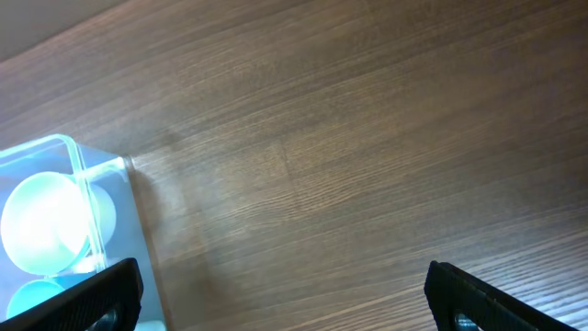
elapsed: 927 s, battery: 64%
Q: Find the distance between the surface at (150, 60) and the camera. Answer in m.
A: 0.429 m
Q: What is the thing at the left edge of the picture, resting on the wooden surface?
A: A clear plastic container
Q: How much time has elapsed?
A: The elapsed time is 927 seconds.
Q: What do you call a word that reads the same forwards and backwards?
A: A palindrome
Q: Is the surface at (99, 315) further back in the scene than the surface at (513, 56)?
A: no
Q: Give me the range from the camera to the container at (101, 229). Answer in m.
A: 0.332 m
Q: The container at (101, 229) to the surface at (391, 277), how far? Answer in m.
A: 0.337 m
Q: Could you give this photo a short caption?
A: Gripper over a wooden surface
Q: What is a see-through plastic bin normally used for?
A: It is used for storing and organizing things while keeping them visible.
